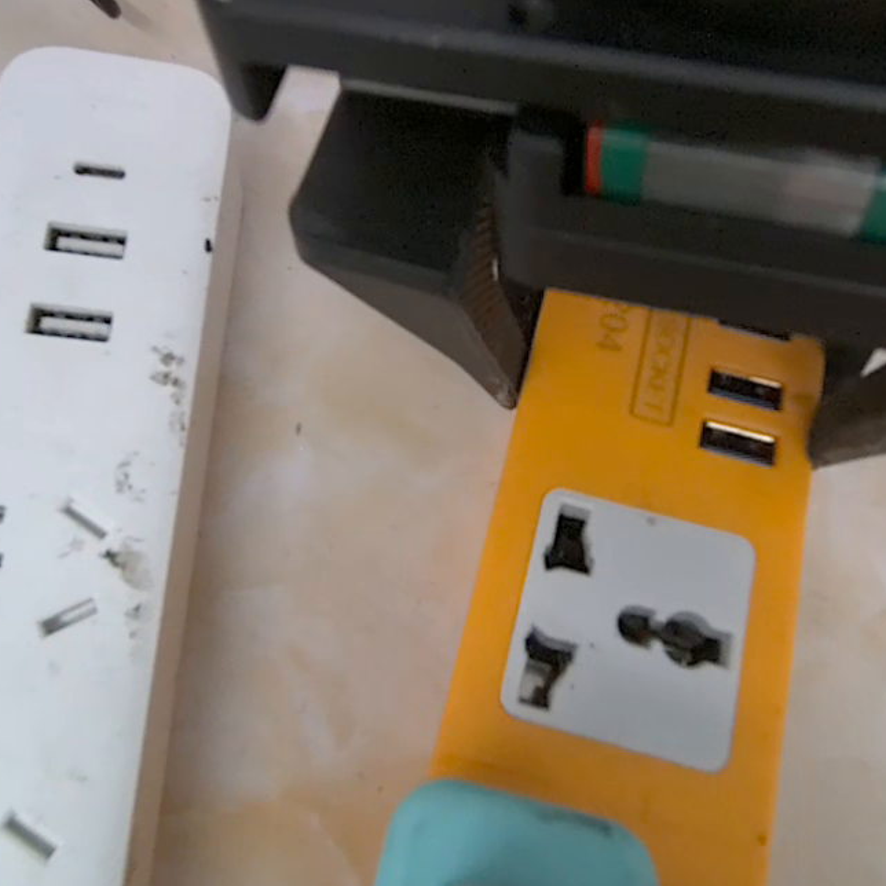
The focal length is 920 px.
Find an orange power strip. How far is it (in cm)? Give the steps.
Location: (632, 571)
Endpoints: (466, 629), (790, 667)
Size in the image = √((790 − 466)² + (667 − 629)²) = 326 px
Real size ≈ 5.1 cm
Depth = focal length × real size / size in the image = 920 × 5.1 / 326 = 14.4 cm
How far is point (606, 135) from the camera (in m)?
0.08
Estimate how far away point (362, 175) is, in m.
0.11
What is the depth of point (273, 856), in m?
0.15
